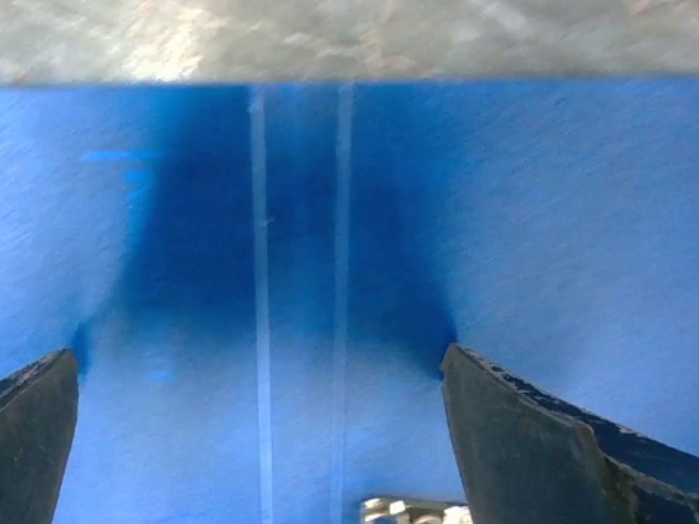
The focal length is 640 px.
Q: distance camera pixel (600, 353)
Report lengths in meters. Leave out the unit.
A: 0.156
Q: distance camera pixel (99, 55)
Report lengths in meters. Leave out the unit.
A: 0.133
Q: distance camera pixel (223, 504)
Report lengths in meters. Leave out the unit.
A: 0.170
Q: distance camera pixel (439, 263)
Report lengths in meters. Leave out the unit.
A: 0.148
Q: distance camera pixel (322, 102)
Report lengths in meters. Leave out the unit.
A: 0.137
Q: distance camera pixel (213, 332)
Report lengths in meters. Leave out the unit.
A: 0.154
